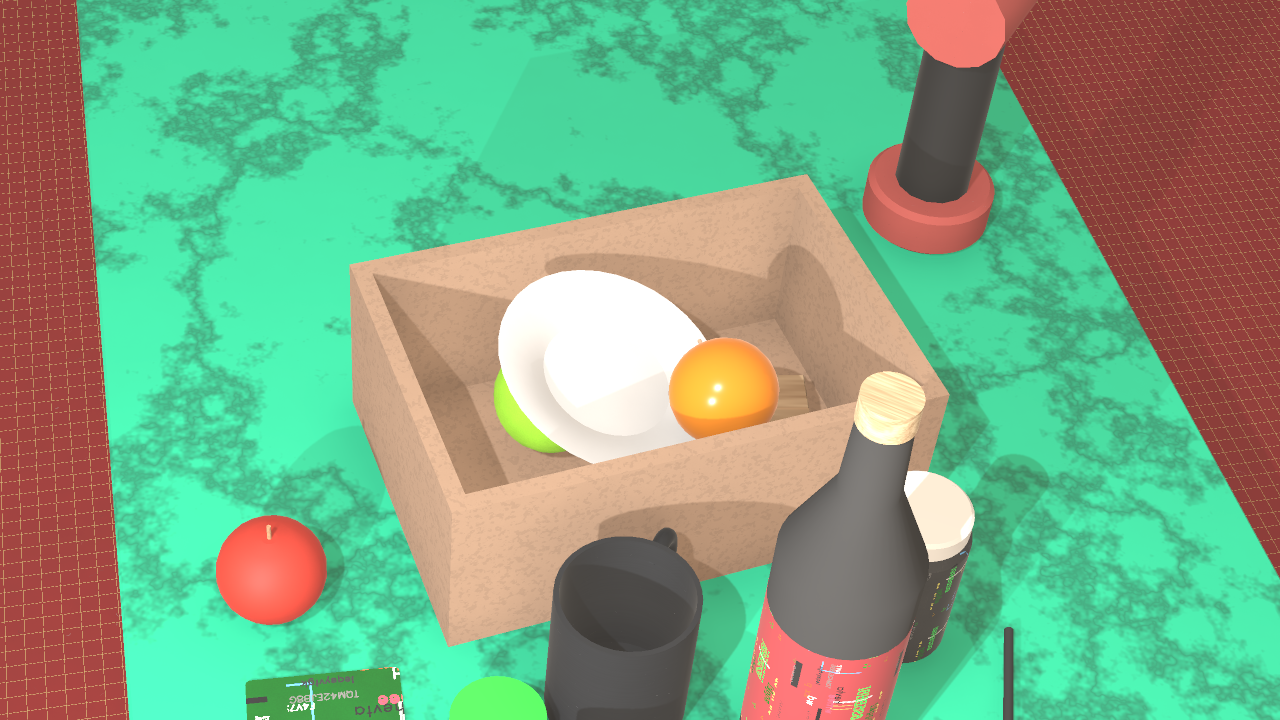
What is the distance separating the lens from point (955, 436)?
1334 millimetres

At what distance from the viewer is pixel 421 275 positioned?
1.238m

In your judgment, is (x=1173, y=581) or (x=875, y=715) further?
(x=1173, y=581)

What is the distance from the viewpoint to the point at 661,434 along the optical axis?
1.216 m

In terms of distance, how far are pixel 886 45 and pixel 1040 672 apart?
1.949ft

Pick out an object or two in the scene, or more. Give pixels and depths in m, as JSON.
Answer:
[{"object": "plate", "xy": [596, 362], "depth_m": 1.234}, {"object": "mug", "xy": [627, 616], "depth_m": 1.176}]

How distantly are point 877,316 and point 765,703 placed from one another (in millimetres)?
273

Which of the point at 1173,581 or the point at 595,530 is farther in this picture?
the point at 1173,581

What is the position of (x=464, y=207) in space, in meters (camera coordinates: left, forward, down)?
(0.123, 1.447, -0.107)

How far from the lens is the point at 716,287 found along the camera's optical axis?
1.346m

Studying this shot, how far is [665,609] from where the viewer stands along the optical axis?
115.6 cm

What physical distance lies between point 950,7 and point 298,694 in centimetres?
58.8

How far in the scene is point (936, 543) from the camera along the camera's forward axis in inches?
44.35

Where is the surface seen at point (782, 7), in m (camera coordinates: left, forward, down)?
(-0.113, 1.641, -0.280)

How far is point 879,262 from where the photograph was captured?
1.443 meters

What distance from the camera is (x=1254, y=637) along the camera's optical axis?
4.070 feet

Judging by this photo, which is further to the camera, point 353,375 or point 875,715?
point 353,375

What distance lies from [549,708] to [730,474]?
0.543 feet
